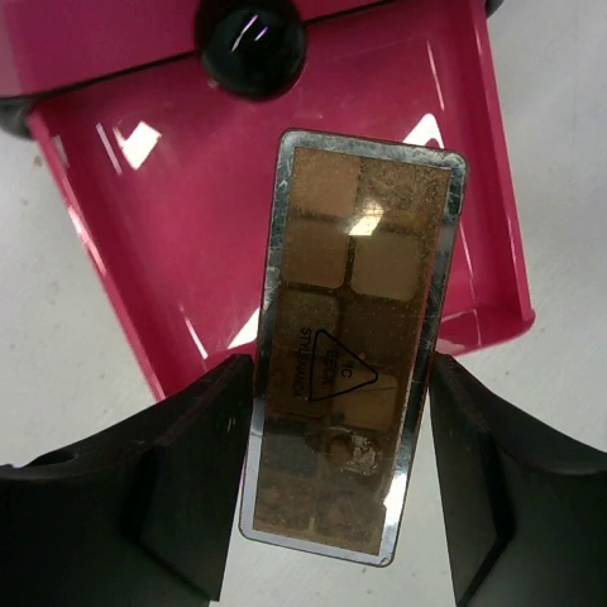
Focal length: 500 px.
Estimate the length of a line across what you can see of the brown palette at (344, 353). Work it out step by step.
Actual span: about 12.3 cm
Endpoints: (316, 551), (376, 142)
Span in the image = sqrt((376 - 316)^2 + (551 - 142)^2) = 413 px
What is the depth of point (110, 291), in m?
0.20
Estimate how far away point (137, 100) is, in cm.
19.4
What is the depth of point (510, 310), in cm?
23.4
